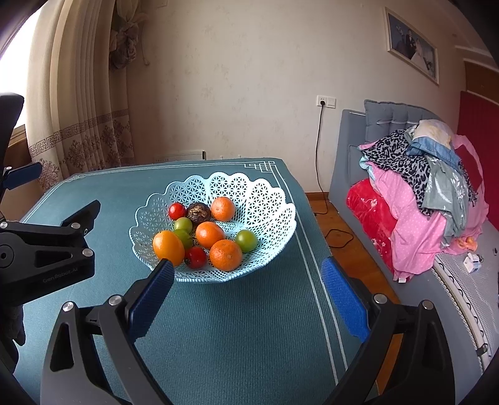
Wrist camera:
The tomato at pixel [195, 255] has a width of 3cm.
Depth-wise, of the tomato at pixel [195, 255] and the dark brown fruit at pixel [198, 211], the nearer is the tomato.
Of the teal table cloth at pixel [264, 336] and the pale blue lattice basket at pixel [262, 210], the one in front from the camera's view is the teal table cloth.
